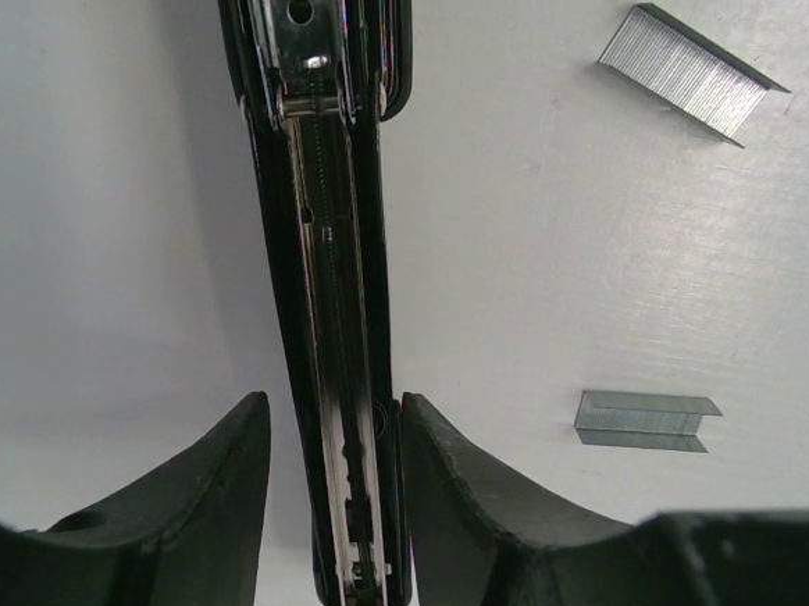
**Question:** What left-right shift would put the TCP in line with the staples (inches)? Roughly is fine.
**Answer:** 3 in to the right.

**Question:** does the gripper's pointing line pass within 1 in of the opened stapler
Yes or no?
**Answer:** No.

